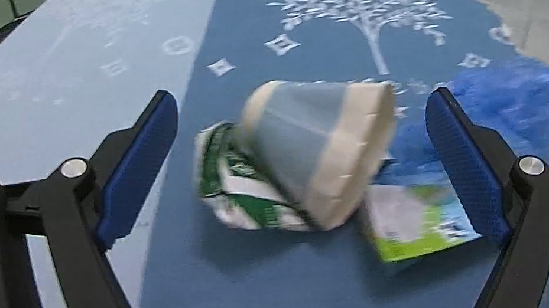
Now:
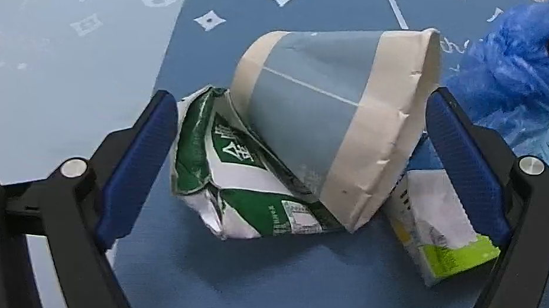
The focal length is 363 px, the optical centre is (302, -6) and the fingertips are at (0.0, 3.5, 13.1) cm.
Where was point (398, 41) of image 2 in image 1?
[359, 90]
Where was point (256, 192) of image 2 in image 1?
[256, 197]
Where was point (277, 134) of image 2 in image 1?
[272, 157]
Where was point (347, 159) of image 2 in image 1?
[319, 174]
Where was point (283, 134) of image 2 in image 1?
[276, 157]
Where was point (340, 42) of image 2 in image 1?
[318, 91]
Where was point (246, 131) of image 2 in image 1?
[251, 155]
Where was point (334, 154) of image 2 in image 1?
[311, 171]
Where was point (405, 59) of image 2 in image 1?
[364, 104]
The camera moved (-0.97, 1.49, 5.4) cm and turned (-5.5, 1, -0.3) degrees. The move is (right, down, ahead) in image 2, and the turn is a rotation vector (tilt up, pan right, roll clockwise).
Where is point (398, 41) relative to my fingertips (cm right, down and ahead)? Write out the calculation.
Match in image 1: (359, 90)
Lens distortion: small
Without the rotation = (359, 90) rotated by (5.5, -1, 0.3) degrees = (351, 54)
Disparity in x = 351 - 398 = -47 px
Pixels from centre = 351 - 302 = 49 px
Depth = (focal length · move right - pixels from centre · move ahead) / disparity = (363 · (-0.97) - 49 · 5.4) / (-47) = (-352.11 - 264.6) / (-47) = -616.71 / (-47) = 13.1 cm
Right of the camera = (x - centre x) · depth / focal length = (398 - 302) · 13.1 / 363 = 3.5 cm
Down from the camera = (y - centre y) · depth / focal length = (41 - (-6)) · 13.1 / 363 = 1.7 cm
Offset = (right, down, depth) - fingertips = (3.5, 1.7, 13.1) - (0.0, 3.5, 13.1) = (3.5, -1.8, 0.0) cm
Between the fingers? maybe
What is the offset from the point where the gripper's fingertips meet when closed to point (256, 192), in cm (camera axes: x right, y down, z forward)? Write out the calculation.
Match in image 1: (256, 197)
Lens distortion: too large to triangulate
Depth by eye ≈ 12.0 cm
Right of the camera ≈ -1.7 cm
Down from the camera ≈ 7.4 cm
Offset = (right, down, depth) - fingertips = (-1.7, 7.4, 12.0) - (0.0, 3.5, 13.1) = (-1.7, 3.9, -1.1) cm
Between the fingers? no
